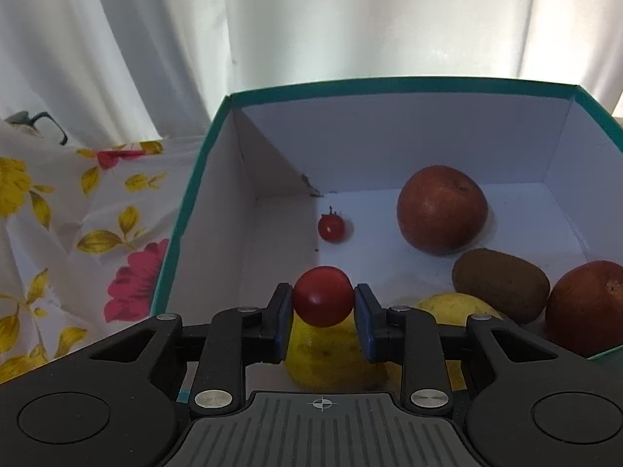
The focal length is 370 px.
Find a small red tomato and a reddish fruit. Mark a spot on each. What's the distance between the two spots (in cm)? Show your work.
Small red tomato: pixel (323, 297), depth ≈ 13.7 cm
Reddish fruit: pixel (441, 206), depth ≈ 23.4 cm
Gap in the image plane ≈ 8.5 cm
Depth gap = 23.4 - 13.7 = 9.7 cm
Straight-line distance = sqrt(gap in the image plane^2 + depth gap^2) = sqrt(8.5^2 + 9.7^2) = 12.9 cm
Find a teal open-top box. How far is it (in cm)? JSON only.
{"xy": [574, 193], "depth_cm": 26.0}
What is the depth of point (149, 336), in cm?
8.3
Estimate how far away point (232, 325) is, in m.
0.09
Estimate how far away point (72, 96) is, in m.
0.36
